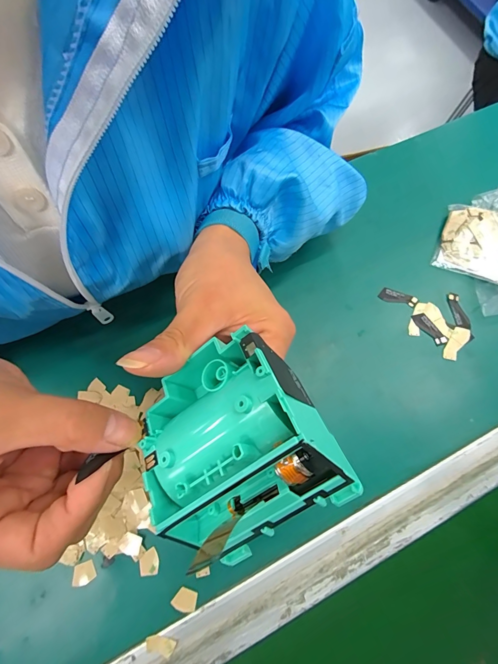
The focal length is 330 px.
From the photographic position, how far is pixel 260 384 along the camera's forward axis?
0.420 ft

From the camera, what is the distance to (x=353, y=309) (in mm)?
315

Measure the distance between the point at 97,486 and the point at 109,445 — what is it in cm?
1.6

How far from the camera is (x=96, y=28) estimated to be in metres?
0.116

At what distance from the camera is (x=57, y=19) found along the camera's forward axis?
0.378 feet

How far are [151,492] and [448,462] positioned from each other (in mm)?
254

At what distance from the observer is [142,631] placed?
0.236 m

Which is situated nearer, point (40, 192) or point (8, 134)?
point (8, 134)

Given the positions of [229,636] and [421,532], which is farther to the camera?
[421,532]

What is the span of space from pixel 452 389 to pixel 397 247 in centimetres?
14.8

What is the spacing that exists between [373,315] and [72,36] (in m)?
0.283

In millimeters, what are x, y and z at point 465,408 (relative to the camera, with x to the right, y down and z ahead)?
(192, 68, 291)

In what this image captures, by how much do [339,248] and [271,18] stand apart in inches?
7.64

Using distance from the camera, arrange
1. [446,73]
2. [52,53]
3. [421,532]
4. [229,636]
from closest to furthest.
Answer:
[52,53] < [229,636] < [421,532] < [446,73]

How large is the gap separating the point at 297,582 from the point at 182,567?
0.286 feet

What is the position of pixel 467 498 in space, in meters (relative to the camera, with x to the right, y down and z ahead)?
(0.180, 0.137, 0.271)

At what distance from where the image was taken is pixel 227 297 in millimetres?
175

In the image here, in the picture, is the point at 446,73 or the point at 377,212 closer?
the point at 377,212

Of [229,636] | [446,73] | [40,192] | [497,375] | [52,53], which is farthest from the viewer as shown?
[446,73]

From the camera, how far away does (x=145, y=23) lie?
0.115 metres

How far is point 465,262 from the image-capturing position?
0.328m

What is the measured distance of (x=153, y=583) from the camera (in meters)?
0.244

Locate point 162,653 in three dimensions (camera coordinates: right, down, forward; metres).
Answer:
(-0.061, 0.226, 0.231)
